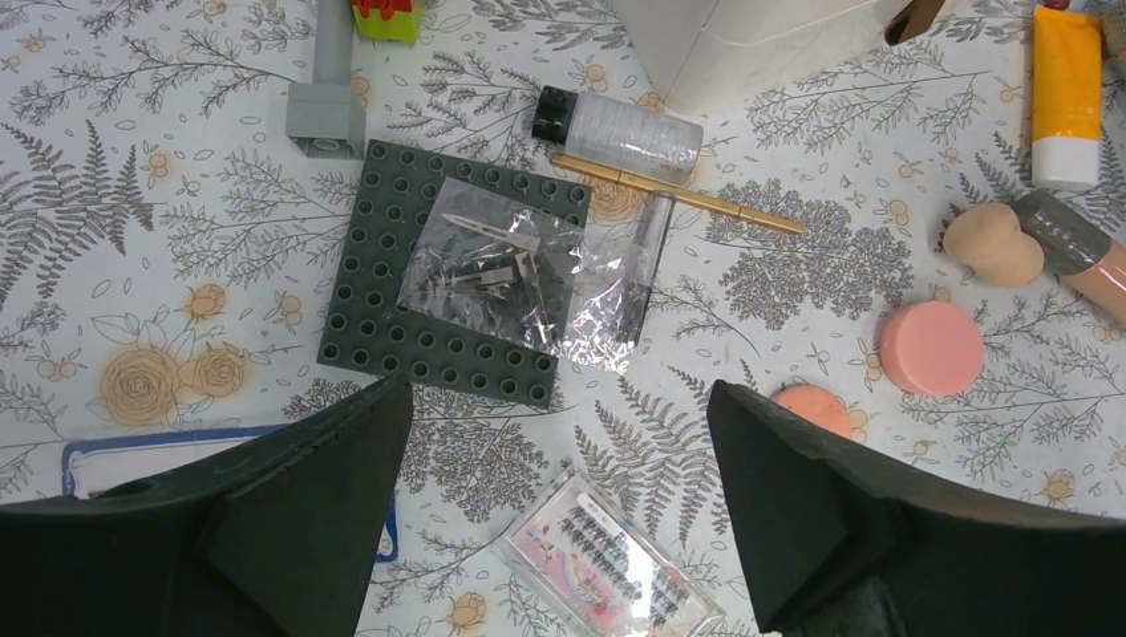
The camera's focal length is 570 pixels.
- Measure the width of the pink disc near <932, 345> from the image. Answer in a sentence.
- The breadth of the pink disc near <932, 345> is about 6.0 cm.
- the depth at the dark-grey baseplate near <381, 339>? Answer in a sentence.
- The camera is separated from the dark-grey baseplate near <381, 339> by 30.4 cm.
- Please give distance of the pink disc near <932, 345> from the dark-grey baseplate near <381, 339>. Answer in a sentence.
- The direct distance between the pink disc near <932, 345> and the dark-grey baseplate near <381, 339> works out to 31.0 cm.
